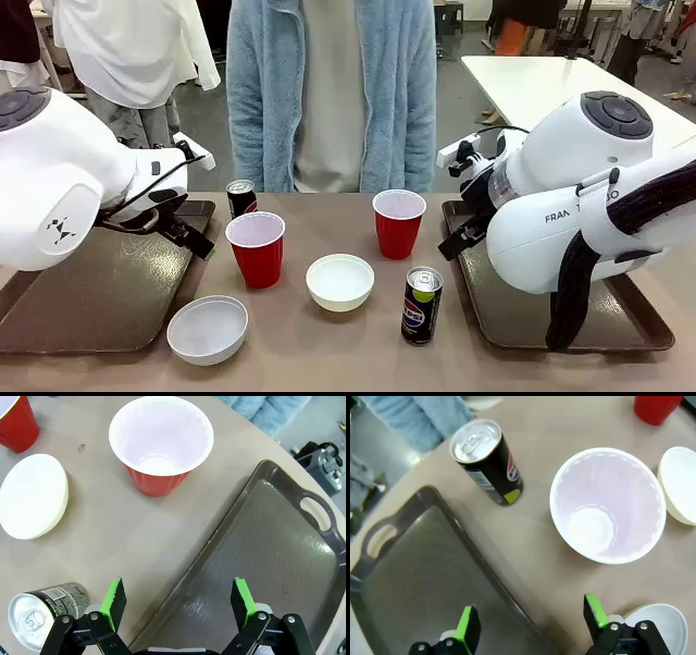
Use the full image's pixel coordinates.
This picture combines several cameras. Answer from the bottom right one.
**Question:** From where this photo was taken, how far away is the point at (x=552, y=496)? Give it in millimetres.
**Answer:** 143

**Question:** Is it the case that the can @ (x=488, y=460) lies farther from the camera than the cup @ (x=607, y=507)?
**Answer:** nope

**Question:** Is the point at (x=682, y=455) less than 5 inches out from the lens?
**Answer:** nope

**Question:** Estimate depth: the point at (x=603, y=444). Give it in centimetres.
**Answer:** 26.0

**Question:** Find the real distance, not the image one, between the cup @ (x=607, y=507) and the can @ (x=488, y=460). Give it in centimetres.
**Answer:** 15.7

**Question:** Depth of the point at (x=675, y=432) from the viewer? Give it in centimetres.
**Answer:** 24.6

